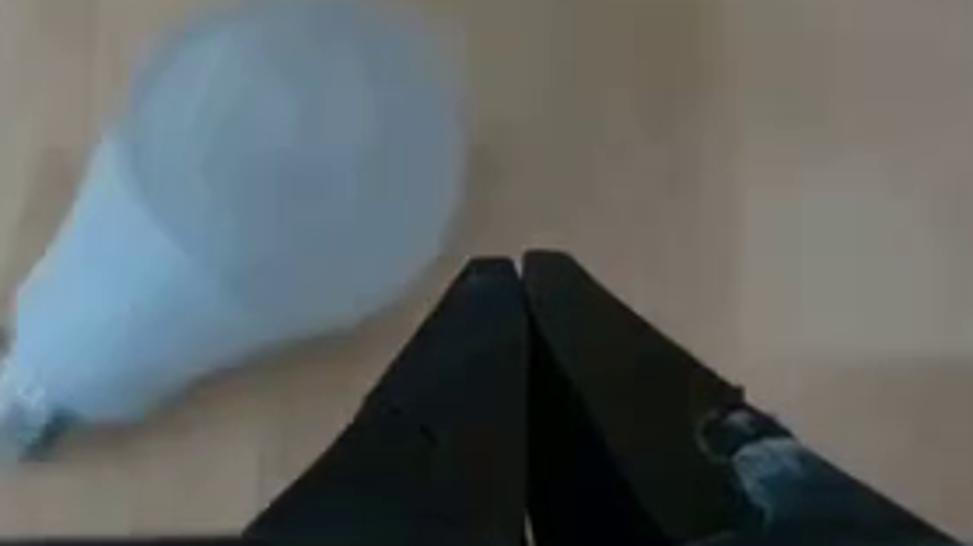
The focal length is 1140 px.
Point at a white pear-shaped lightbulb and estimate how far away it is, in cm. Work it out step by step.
Pixel: (274, 176)
Opposite edges: (26, 278), (457, 91)
Size in the image = √((457 − 26)² + (278 − 91)²) = 470 px
Actual size ≈ 9.0 cm
Distance from the camera = focal length × actual size / size in the image = 1140 × 9.0 / 470 = 21.8 cm
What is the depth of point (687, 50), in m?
0.216
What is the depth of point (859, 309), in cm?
19.5
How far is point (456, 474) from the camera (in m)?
0.064
